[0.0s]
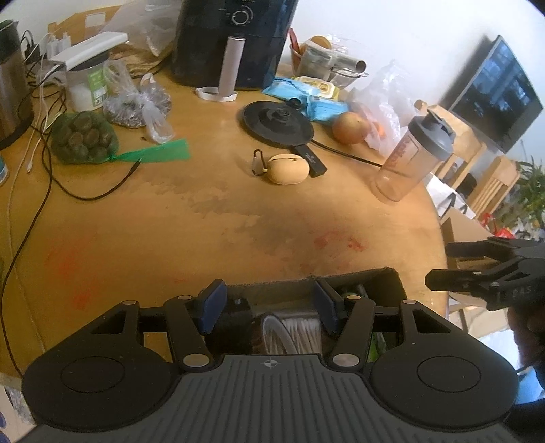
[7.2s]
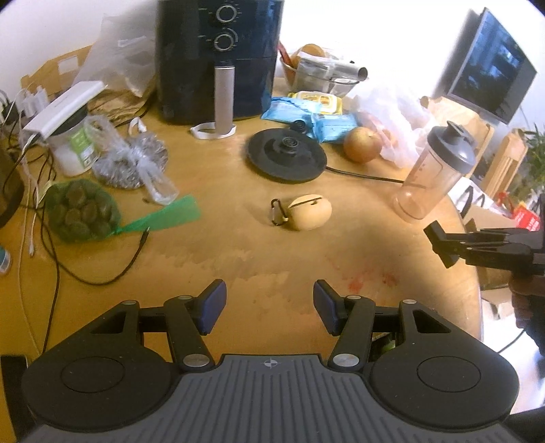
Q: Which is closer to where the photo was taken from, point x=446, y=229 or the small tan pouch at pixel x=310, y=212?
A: The small tan pouch at pixel x=310, y=212
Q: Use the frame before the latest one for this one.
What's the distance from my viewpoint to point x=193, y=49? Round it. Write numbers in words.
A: Thirty-nine centimetres
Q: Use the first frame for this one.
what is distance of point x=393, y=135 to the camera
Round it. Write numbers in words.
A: Forty-five centimetres
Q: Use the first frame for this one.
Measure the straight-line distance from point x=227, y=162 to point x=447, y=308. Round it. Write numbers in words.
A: Forty-four centimetres
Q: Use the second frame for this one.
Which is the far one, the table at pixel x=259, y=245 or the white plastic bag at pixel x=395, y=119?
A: The white plastic bag
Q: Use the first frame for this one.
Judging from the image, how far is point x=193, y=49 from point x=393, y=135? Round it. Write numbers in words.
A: Forty-four centimetres
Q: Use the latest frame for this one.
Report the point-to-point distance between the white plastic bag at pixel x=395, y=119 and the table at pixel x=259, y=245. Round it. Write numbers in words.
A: Thirty-five centimetres
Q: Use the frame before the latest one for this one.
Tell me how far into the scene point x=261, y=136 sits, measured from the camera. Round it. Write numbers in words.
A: Forty centimetres
